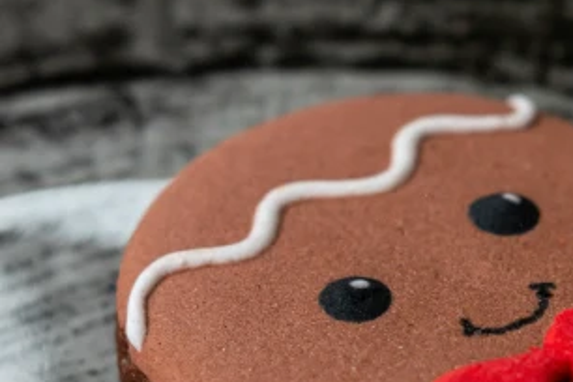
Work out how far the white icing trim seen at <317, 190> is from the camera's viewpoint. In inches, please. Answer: 6.4 in
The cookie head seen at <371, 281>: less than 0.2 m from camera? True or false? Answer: true
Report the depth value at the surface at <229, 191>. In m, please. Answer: 0.162 m
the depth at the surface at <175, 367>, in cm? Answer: 15.0 cm
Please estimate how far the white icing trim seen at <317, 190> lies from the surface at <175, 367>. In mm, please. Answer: 19 mm
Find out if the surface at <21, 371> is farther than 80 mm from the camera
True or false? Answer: true
